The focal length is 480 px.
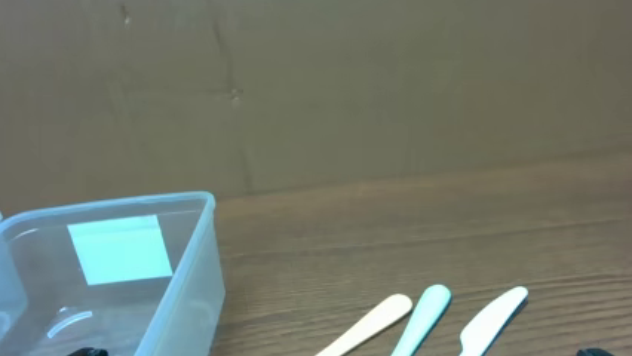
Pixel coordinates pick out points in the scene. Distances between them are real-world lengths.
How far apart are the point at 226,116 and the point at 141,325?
0.280m

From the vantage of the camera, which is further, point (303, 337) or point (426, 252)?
point (426, 252)

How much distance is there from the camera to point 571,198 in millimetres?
511

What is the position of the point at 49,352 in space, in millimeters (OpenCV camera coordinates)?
(-223, 147, 403)

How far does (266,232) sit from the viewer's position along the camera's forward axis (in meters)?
0.544

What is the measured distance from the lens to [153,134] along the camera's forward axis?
2.018ft

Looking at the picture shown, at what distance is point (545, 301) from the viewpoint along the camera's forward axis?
1.205 feet

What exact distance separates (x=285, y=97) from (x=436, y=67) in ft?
0.607

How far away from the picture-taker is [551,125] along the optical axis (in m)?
0.599

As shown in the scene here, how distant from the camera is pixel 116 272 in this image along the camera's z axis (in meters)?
0.444

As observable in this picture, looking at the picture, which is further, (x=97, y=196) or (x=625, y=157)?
(x=97, y=196)

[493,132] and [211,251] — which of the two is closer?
[211,251]

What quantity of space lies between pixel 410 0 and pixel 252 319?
0.384 meters

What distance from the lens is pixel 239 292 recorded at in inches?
17.40

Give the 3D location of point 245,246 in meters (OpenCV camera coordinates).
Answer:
(-0.075, 0.075, 0.519)

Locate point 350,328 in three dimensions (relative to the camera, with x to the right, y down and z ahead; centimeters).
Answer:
(2.8, 12.0, 37.6)

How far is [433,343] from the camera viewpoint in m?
0.346

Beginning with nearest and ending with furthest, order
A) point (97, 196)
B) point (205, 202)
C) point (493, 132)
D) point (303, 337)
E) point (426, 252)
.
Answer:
point (303, 337) → point (205, 202) → point (426, 252) → point (493, 132) → point (97, 196)

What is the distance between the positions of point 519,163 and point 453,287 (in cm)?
27.3

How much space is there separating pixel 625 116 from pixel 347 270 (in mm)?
421

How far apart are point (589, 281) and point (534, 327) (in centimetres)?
7.7

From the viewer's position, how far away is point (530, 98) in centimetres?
58.7

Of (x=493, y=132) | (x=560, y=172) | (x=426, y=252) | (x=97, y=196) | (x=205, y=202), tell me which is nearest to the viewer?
(x=205, y=202)
